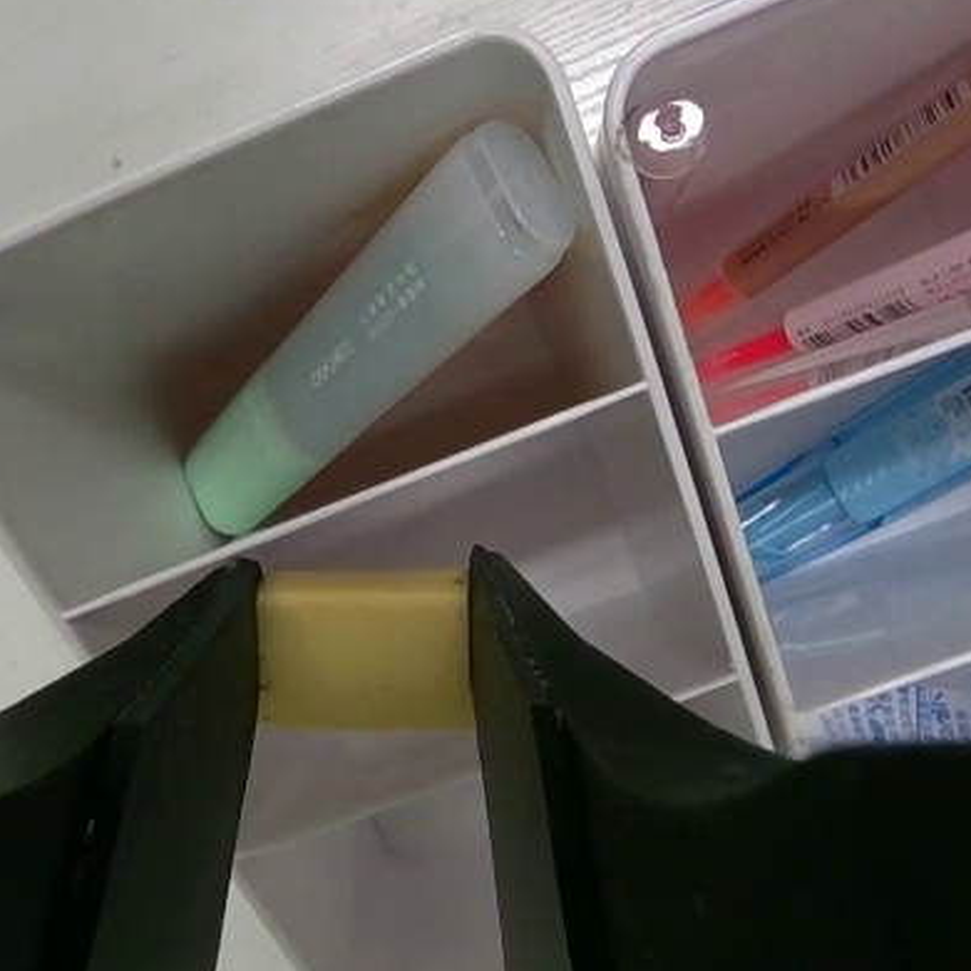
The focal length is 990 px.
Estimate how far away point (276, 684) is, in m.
0.139
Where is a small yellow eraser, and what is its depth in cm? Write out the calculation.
Location: (366, 654)
Endpoints: (363, 573), (366, 732)
Span in pixels = √((366 − 363)² + (732 − 573)²) = 159 px
Actual span ≈ 2.3 cm
Distance from the camera = focal length × actual span ÷ span in pixels = 990 × 2.3 ÷ 159 = 14.3 cm
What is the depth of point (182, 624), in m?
0.113
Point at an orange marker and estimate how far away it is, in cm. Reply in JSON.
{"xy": [917, 105], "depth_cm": 17.1}
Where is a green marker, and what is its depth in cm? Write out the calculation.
Location: (371, 331)
Endpoints: (325, 292), (424, 379)
Span in pixels = √((424 − 325)² + (379 − 292)²) = 132 px
Actual span ≈ 2.2 cm
Distance from the camera = focal length × actual span ÷ span in pixels = 990 × 2.2 ÷ 132 = 16.5 cm
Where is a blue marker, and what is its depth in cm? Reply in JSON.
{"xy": [890, 455], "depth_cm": 22.4}
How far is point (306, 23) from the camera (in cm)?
25.5
